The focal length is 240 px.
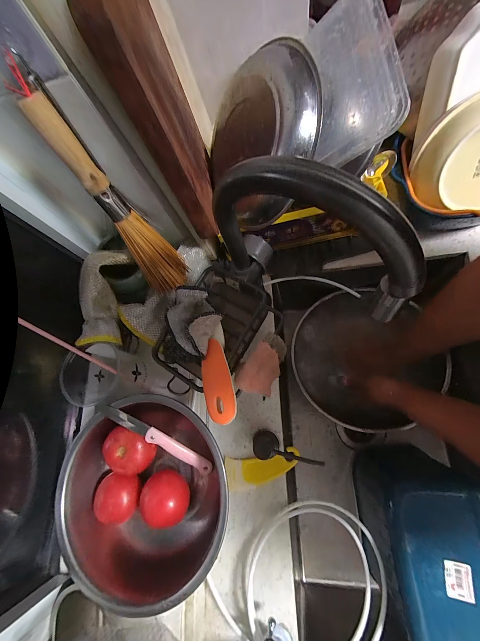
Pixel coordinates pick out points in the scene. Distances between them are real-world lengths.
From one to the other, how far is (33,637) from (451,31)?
37.92 inches

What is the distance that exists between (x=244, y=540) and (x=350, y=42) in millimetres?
719

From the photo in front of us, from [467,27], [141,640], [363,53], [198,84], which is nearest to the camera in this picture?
[141,640]

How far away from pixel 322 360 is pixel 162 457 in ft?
1.308

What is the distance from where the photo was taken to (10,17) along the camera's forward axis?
0.195 meters

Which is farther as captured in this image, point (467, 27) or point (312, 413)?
point (312, 413)

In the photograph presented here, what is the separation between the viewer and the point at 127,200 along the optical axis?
0.368 m

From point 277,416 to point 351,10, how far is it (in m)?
0.572

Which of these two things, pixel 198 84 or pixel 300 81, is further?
pixel 198 84

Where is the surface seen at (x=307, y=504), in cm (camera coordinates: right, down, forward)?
(10.8, 29.6, 39.0)

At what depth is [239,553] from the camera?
38.4cm

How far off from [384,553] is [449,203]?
0.552 meters

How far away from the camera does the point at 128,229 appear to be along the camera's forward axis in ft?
1.036

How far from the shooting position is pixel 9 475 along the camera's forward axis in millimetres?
389

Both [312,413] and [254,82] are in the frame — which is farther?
[312,413]

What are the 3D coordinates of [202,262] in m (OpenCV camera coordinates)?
(-0.074, -0.110, 0.474)

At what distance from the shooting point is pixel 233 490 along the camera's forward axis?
0.412 meters

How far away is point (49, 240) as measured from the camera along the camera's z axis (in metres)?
0.381

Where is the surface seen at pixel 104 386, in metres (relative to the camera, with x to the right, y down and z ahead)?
(-0.230, 0.113, 0.410)

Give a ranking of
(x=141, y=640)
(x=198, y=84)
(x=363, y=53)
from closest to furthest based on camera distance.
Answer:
(x=141, y=640) → (x=363, y=53) → (x=198, y=84)

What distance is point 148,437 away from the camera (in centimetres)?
36.1

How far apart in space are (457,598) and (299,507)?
214 millimetres

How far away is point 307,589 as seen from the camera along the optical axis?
0.502 metres
